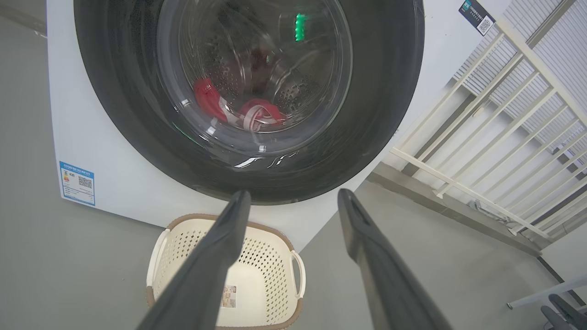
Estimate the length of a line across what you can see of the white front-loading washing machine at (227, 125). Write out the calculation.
Physical size ≈ 64.7 cm
Edges: (53, 125), (408, 125)
Size in the image = 408 - 53 = 355 px
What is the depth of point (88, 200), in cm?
49.0
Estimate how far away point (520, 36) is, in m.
0.995
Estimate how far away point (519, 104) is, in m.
1.148
